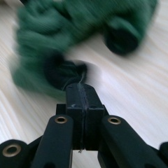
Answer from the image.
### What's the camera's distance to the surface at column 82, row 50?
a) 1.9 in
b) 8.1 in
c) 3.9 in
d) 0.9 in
b) 8.1 in

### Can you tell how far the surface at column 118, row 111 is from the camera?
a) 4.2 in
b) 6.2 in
b) 6.2 in

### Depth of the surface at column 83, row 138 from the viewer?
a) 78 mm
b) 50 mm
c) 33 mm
a) 78 mm

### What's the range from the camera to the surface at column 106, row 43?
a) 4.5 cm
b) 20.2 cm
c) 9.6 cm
b) 20.2 cm

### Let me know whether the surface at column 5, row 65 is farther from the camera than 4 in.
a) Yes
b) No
a) Yes

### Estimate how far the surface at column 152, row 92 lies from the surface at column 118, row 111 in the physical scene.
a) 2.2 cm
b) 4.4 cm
b) 4.4 cm

